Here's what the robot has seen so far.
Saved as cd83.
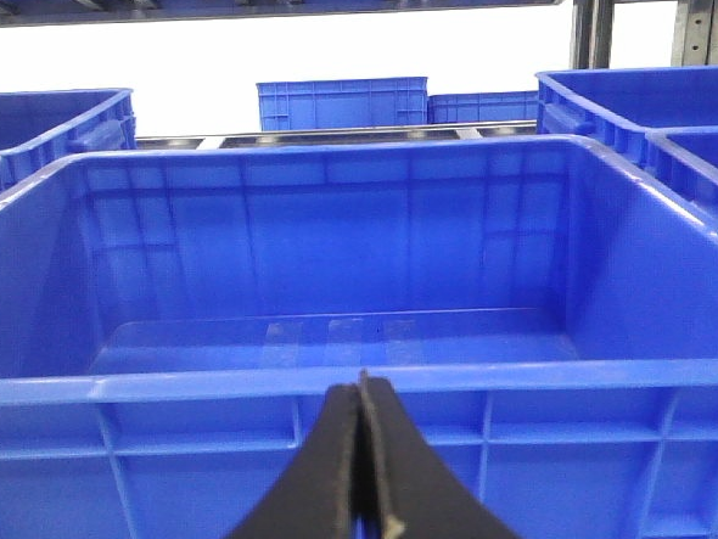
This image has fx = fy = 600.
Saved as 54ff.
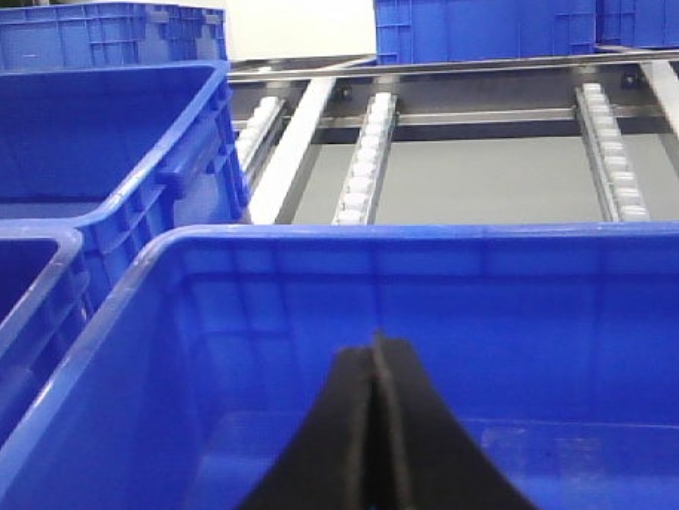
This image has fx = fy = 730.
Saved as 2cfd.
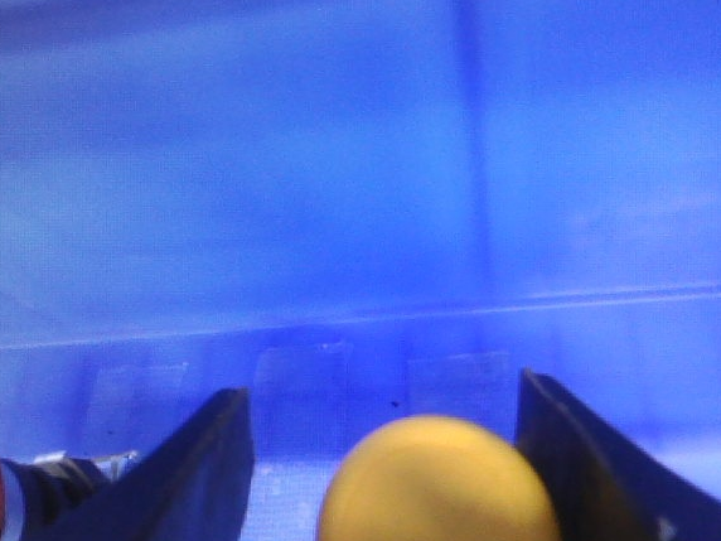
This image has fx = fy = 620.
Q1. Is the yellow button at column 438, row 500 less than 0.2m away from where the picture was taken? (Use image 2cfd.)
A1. yes

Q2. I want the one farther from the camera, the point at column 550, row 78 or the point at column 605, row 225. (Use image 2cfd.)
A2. It would be the point at column 605, row 225.

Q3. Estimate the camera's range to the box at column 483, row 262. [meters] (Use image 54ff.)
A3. I'd say 0.451m.

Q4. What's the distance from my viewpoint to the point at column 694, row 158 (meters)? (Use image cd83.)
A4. I'd estimate 0.424m.

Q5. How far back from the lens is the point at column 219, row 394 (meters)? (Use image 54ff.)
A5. About 0.549m from the camera.

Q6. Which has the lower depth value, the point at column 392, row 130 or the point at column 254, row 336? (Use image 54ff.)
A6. The point at column 254, row 336 is in front.

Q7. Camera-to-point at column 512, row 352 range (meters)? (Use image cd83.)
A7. Close to 0.499m.

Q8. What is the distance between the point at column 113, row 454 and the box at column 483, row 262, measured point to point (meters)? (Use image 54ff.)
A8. It comes to 0.239m.

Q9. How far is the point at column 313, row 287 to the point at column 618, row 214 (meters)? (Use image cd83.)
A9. Estimated: 0.258m.

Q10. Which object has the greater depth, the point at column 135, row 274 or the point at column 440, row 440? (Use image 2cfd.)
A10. Probably the point at column 135, row 274.

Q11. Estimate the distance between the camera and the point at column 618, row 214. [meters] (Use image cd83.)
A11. Approximately 0.410m.

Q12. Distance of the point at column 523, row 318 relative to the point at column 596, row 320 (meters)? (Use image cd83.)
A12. ~0.092m

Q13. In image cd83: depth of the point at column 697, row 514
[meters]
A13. The point at column 697, row 514 sits about 0.239m away.

